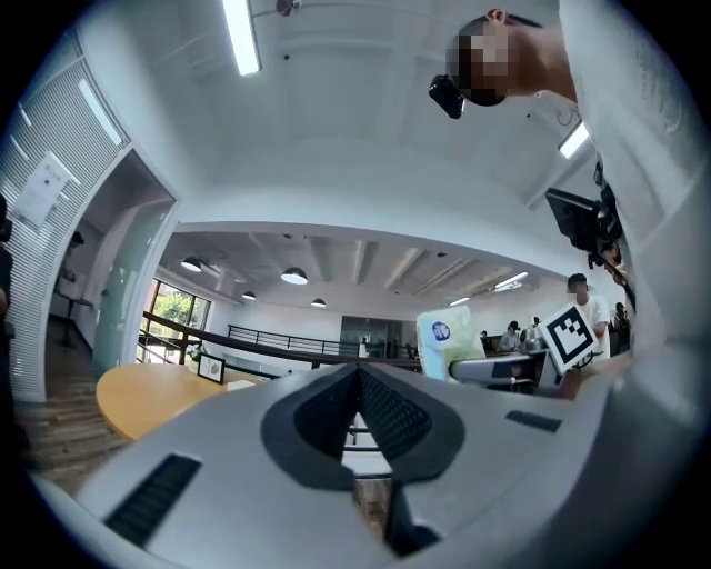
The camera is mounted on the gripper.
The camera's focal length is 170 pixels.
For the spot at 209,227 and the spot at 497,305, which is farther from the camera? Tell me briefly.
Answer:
Looks like the spot at 497,305.
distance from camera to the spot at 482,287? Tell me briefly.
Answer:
Estimated at 4.84 meters.
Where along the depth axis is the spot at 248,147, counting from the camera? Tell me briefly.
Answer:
Its depth is about 1.78 meters.
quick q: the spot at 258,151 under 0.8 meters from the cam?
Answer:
no
